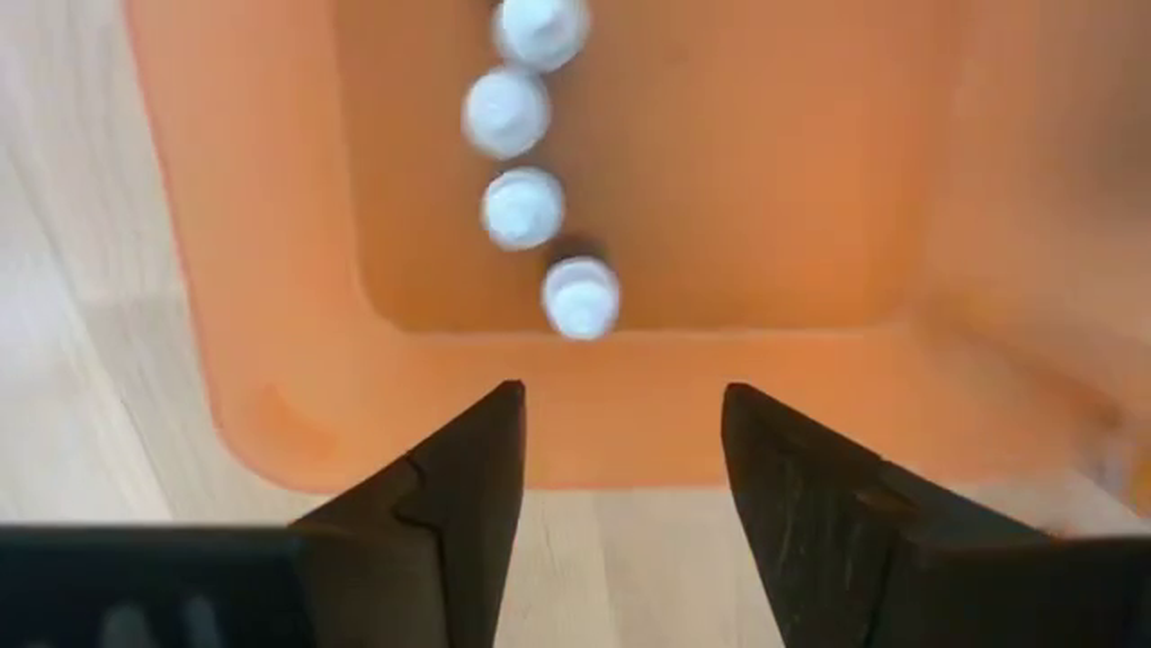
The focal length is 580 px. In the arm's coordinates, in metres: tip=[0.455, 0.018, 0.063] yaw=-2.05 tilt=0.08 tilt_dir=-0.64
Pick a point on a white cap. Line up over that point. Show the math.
White cap: pixel (581, 285)
Spot straight below the gripper: (605, 317)
Offset right in the image ≈ -0.009 m
Offset up in the image ≈ 0.018 m
Image right, in the arm's axes = (cos(yaw), sin(yaw)) = (cos(-2.05), sin(-2.05)) = (-0.461, -0.887)
Image up, in the arm's axes = (-sin(yaw), cos(yaw)) = (0.887, -0.461)
Move = offset right × image right + offset up × image up = -0.009 × (-0.461, -0.887) + 0.018 × (0.887, -0.461) = (0.020, 0.000) m
New position = tip + move = (0.455, 0.018) + (0.020, 0.000) = (0.475, 0.018) m
Distance to move = √(0.020² + 0.000²) = 0.02000 m
Lined up before moving (within 0.02 m)? 0.02000 ≥ 0.02, so no
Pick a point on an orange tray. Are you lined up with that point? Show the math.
Orange tray: pixel (853, 198)
Spot straight below the gripper: (605, 317)
Offset right in the image ≈ 0.074 m
Offset up in the image ≈ 0.036 m
Image right, in the arm's axes = (cos(yaw), sin(yaw)) = (cos(-2.05), sin(-2.05)) = (-0.461, -0.887)
Image up, in the arm's axes = (-sin(yaw), cos(yaw)) = (0.887, -0.461)
Move = offset right × image right + offset up × image up = 0.074 × (-0.461, -0.887) + 0.036 × (0.887, -0.461) = (-0.002, -0.082) m
New position = tip + move = (0.455, 0.018) + (-0.002, -0.082) = (0.453, -0.064) m
Distance to move = √((-0.002)² + (-0.082)²) = 0.082 m
Lined up (within 0.02 m)? 0.082 ≥ 0.02, so no
